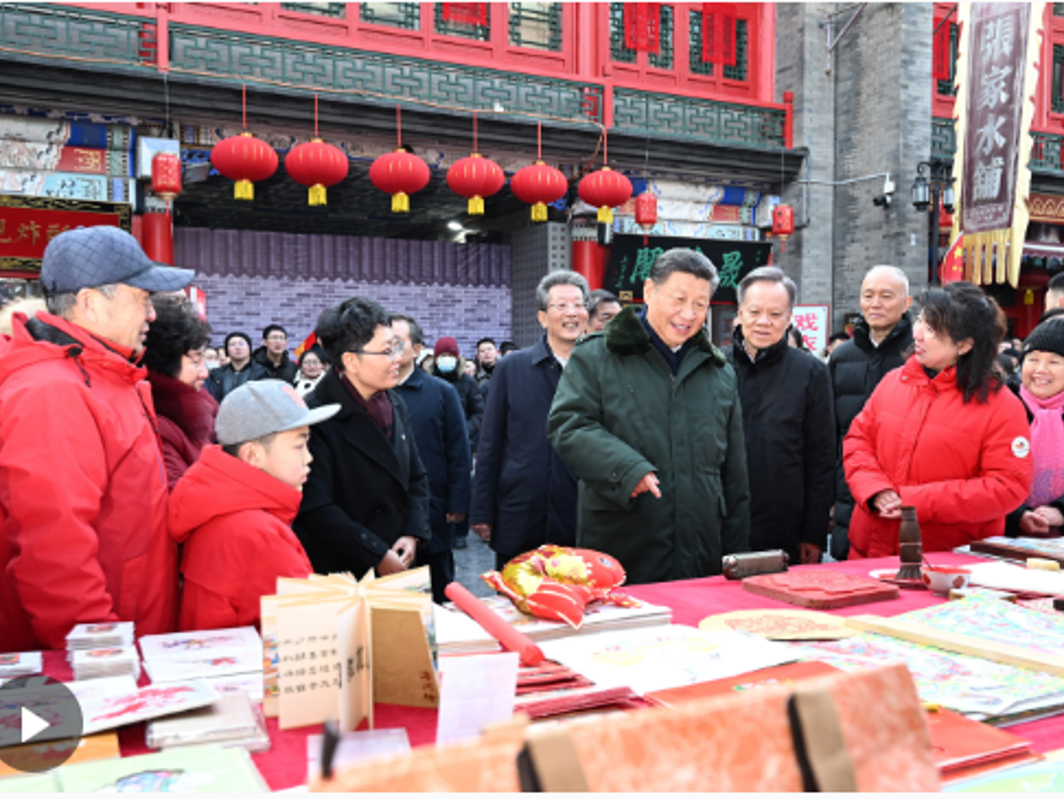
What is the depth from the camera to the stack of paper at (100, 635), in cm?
152.5
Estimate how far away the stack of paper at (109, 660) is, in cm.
143.6
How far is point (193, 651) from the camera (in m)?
1.566
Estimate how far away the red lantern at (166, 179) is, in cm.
700.4
